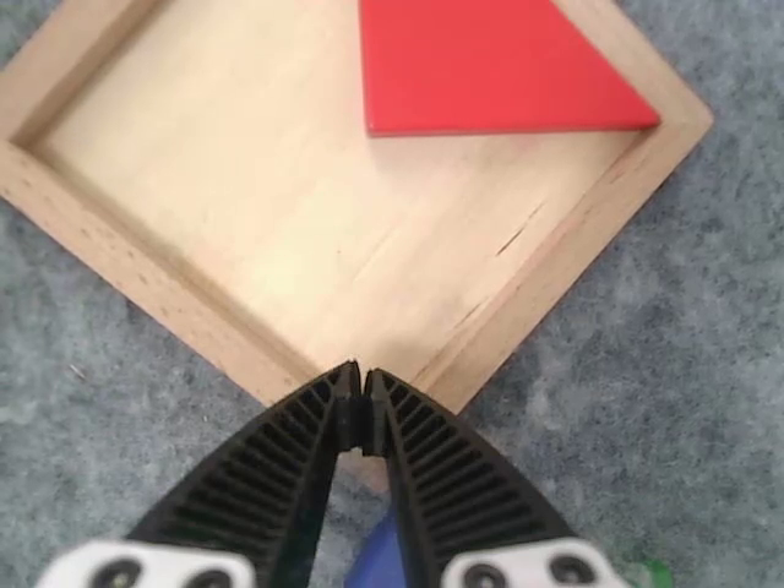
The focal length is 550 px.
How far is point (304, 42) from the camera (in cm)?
12.7
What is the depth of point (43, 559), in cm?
13.4
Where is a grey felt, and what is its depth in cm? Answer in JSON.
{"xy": [638, 407], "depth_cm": 14.9}
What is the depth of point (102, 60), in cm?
12.2
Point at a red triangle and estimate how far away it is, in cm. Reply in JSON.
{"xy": [453, 66], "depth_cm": 12.4}
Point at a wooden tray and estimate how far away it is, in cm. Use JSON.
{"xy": [186, 143], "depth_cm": 12.6}
